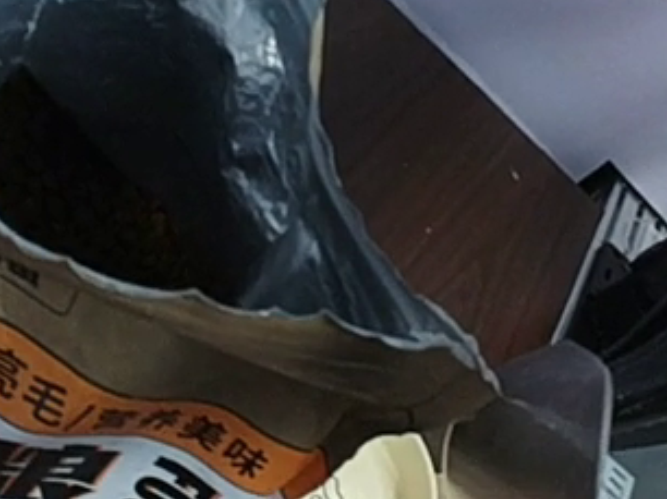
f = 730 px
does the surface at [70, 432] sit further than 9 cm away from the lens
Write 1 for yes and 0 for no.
1

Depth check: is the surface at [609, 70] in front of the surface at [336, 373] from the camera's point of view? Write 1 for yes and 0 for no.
0

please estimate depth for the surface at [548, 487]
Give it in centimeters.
Close to 12.6 cm.

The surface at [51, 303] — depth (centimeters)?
Looks like 14.5 cm.

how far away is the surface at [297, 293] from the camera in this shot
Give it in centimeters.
The depth is 17.7 cm.

